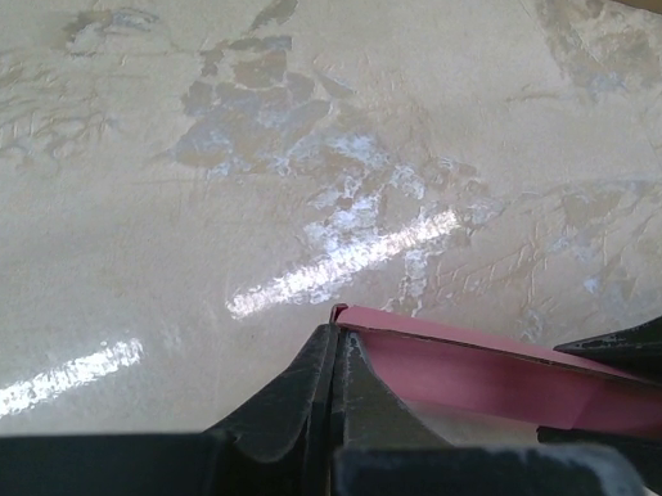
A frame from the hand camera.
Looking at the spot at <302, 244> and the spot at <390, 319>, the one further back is the spot at <302, 244>.
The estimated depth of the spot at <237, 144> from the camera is 25.5 centimeters.
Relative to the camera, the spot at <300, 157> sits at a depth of 25.7 centimeters.
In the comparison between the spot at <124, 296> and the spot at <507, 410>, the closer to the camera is the spot at <507, 410>.
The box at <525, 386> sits 15.5 centimeters from the camera.
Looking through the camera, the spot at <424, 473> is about 3.1 centimeters away.
